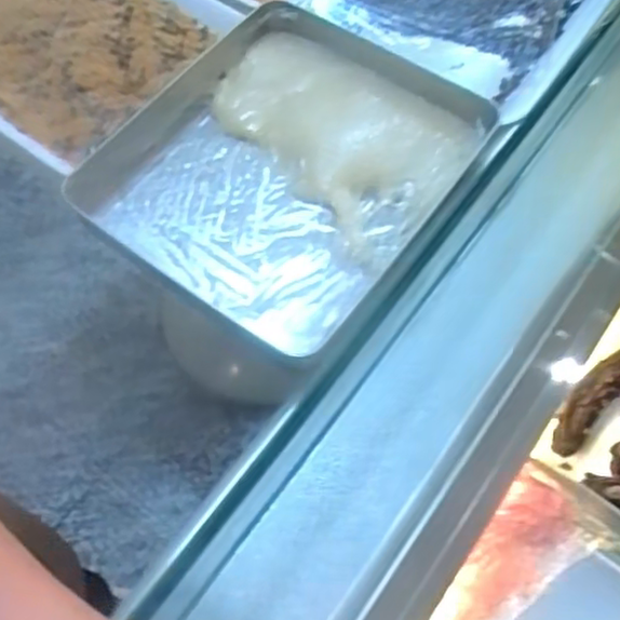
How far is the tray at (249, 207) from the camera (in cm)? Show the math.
Edges: (365, 39), (186, 293)
Actual size ≈ 30.7 cm
Size in the image = √((365 - 186)² + (293 - 39)²) = 311 px
Focal length ≈ 730 px
Distance = focal length · actual size / size in the image = 730 · 30.7 / 311 = 72.1 cm
